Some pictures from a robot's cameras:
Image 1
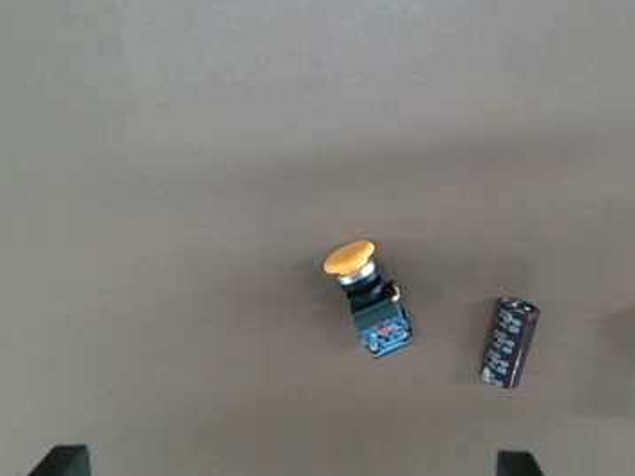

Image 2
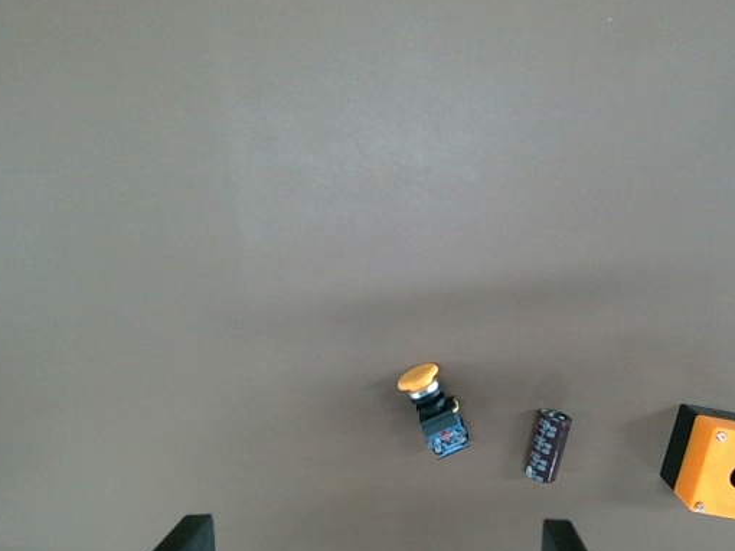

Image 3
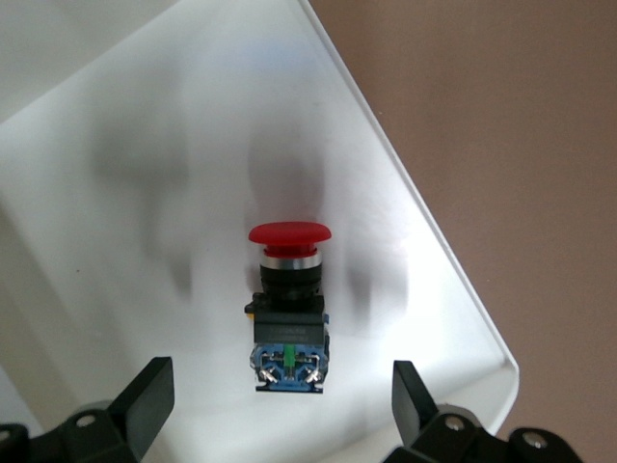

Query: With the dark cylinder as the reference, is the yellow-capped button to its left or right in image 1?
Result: left
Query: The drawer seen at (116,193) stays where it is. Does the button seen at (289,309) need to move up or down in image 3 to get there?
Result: up
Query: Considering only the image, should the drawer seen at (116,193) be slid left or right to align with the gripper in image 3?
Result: right
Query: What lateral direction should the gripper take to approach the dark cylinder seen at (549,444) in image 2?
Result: right
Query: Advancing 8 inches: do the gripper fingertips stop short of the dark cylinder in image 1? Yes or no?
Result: yes
